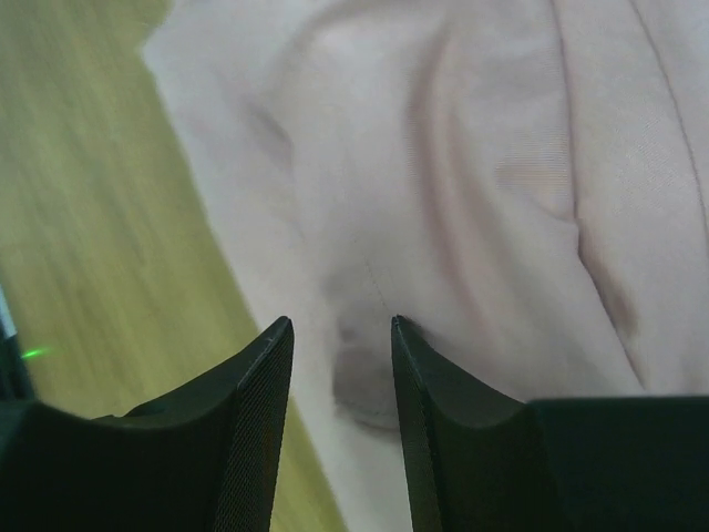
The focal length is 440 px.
Relative to the camera, the spot at (664, 440) sits at a depth of 0.032 m.
Comparing the spot at (78, 183) and the spot at (188, 72), the smaller distance from the camera belongs to the spot at (188, 72).
The segment joining the spot at (439, 263) and the spot at (188, 72) has a length of 0.166 m.
